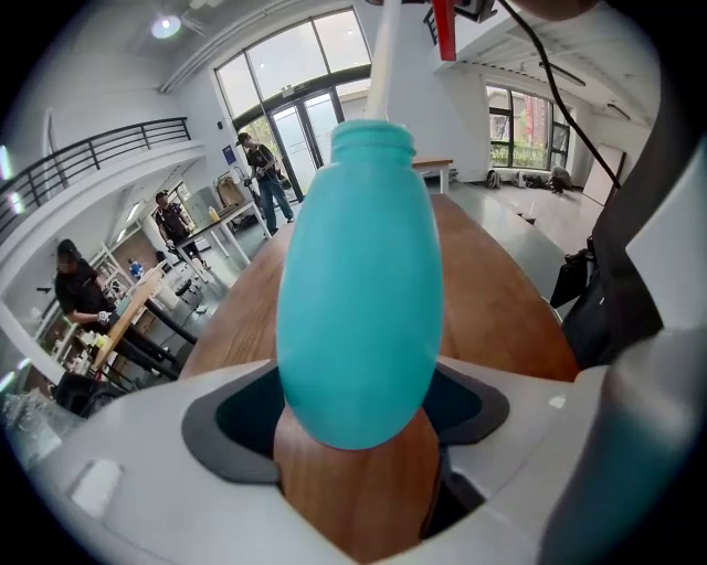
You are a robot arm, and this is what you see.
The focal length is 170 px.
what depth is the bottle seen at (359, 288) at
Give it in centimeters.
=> 4.7
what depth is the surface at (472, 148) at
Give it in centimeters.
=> 264.4
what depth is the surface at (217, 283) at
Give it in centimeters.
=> 207.9
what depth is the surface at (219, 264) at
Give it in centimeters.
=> 264.3
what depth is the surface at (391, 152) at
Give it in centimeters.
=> 4.9
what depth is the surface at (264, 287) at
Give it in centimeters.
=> 32.1
